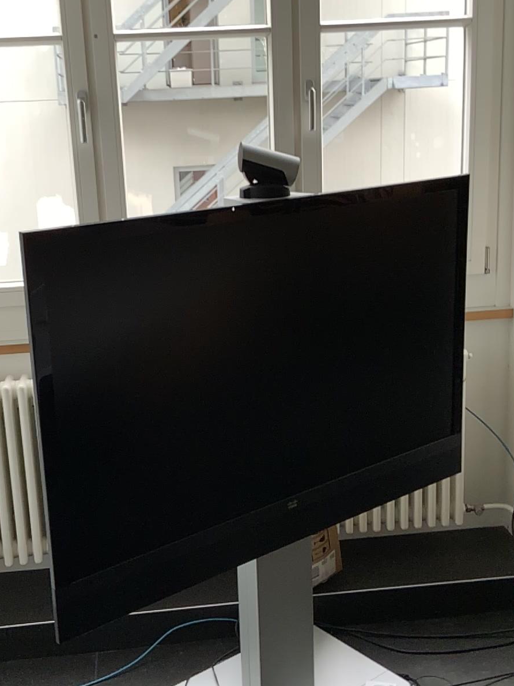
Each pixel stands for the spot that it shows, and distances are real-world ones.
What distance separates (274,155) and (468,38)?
3.75 ft

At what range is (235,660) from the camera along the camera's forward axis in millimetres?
2677

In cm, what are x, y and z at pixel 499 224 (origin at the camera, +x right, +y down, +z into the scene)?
(79, -39, 303)

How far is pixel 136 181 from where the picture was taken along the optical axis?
2.83m

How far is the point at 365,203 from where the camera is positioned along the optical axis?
2239mm

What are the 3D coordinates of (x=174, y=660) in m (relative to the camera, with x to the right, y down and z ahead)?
(-0.24, 0.93, 2.70)

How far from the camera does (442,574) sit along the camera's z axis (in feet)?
9.86

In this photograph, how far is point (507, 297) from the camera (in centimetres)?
304

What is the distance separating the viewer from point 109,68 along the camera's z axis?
107 inches

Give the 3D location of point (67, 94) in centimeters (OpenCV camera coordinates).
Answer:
(-57, -74, 270)

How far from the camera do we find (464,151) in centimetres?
301

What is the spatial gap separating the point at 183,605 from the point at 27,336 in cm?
145

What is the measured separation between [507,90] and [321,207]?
3.58ft

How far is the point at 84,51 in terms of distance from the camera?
267cm

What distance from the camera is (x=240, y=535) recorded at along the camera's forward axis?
7.03 feet
